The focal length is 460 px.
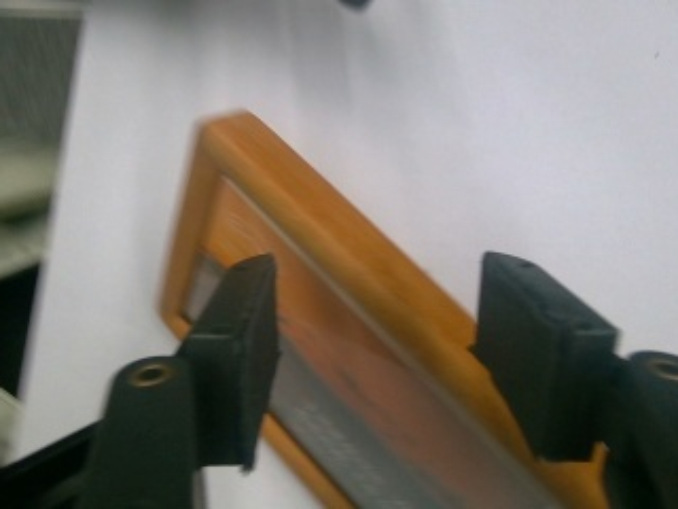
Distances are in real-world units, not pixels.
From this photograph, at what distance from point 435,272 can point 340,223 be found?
0.131 metres

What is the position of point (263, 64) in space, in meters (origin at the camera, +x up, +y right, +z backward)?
(0.125, -0.050, -0.303)

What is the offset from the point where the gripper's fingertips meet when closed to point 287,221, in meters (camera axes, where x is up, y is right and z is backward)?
(0.017, -0.025, -0.033)

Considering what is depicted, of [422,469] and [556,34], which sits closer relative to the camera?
[422,469]

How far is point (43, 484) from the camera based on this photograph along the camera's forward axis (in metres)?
0.061

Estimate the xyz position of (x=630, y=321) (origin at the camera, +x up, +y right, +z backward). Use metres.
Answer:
(-0.038, 0.166, -0.261)

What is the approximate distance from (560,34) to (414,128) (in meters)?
0.152

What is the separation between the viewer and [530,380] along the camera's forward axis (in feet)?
0.261

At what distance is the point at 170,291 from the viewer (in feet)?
0.704

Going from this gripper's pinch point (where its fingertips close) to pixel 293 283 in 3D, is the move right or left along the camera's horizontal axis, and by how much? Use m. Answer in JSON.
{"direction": "left", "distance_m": 0.024}

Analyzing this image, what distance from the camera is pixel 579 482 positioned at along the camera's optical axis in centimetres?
9.2

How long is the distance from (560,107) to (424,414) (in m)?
0.270

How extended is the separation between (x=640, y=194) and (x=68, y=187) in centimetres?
34.8

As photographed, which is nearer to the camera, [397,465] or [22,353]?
[397,465]

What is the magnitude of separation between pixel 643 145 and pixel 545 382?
1.012 ft

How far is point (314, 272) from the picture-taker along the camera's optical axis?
0.483 ft

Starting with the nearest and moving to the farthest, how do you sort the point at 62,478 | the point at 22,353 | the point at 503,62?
the point at 62,478, the point at 22,353, the point at 503,62

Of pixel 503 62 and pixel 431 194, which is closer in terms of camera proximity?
pixel 431 194

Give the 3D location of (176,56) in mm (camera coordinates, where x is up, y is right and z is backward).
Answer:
(129, -105, -298)

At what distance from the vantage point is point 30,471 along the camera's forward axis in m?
0.060

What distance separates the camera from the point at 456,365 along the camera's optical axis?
107mm

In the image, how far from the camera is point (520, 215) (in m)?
0.281

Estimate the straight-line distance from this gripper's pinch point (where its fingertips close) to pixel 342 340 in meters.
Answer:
0.042

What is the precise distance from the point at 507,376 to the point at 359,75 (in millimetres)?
264

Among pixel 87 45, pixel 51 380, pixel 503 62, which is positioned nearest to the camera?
pixel 51 380

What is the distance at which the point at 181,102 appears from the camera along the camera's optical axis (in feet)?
0.935

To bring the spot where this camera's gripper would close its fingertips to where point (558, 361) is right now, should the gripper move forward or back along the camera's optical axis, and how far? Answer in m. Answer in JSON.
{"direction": "back", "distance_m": 0.041}
